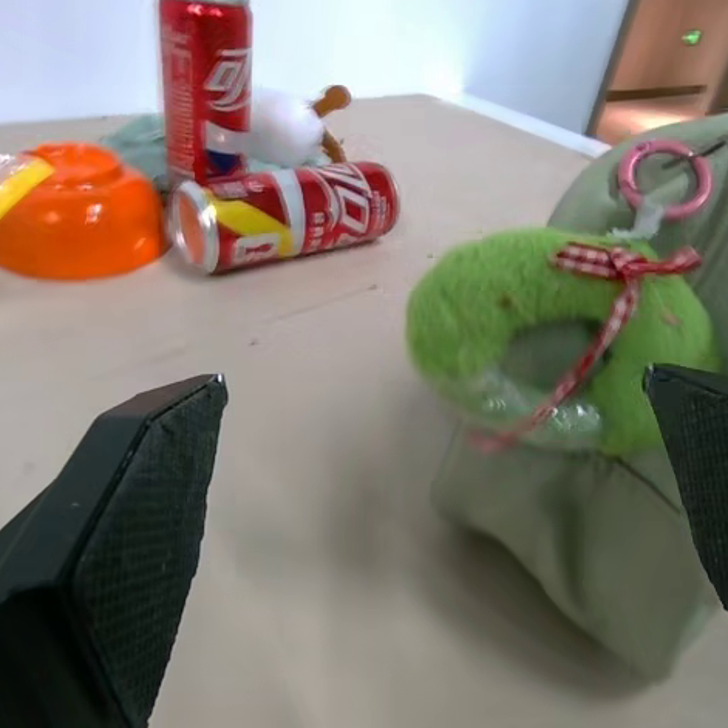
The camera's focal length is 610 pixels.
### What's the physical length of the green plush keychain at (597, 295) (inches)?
around 3.2 inches

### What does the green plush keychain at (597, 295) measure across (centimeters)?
around 5.7 centimeters

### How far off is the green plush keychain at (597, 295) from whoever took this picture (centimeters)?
around 15.4 centimeters

